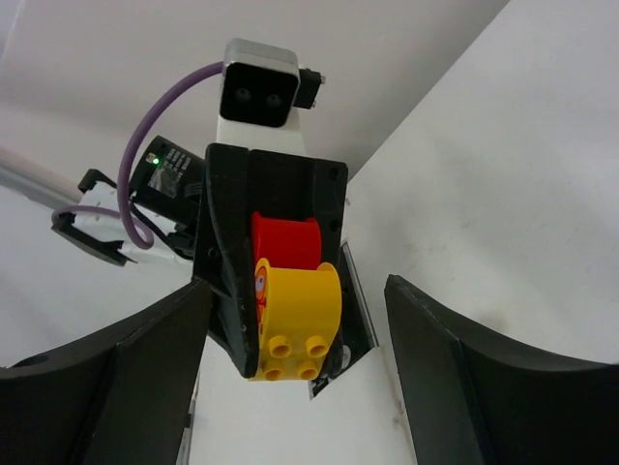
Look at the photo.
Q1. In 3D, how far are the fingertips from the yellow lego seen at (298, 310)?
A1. 1.2 centimeters

